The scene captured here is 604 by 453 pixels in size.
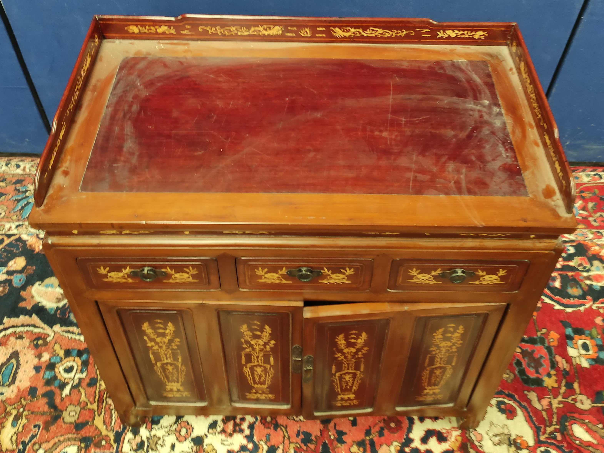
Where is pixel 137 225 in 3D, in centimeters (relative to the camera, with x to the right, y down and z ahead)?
(-31, 0, 100)

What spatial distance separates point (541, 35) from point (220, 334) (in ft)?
4.47

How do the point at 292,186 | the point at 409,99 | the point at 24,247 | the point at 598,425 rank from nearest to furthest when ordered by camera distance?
1. the point at 292,186
2. the point at 409,99
3. the point at 598,425
4. the point at 24,247

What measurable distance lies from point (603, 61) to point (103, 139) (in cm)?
163

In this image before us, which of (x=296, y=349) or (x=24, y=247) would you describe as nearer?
(x=296, y=349)

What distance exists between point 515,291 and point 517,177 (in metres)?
0.25

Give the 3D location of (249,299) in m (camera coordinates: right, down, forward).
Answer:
(-0.12, 0.16, 1.16)

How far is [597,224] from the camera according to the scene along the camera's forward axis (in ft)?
6.63

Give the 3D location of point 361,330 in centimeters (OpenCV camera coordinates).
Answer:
(14, 24, 123)

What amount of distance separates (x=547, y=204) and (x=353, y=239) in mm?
382

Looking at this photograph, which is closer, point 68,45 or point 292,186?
point 292,186

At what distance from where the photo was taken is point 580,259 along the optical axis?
193 cm

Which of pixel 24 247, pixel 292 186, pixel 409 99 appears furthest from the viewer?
pixel 24 247

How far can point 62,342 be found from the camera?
1.72 meters

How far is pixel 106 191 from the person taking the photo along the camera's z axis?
41.1 inches

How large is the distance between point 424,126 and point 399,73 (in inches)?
8.0

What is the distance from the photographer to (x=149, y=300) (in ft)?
3.84

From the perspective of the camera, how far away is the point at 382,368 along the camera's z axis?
1.33 m

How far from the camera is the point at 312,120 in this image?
3.94 ft

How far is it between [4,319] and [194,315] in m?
0.95

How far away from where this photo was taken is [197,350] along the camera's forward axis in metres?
1.30

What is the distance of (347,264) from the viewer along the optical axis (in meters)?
1.08

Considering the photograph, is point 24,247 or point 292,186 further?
point 24,247
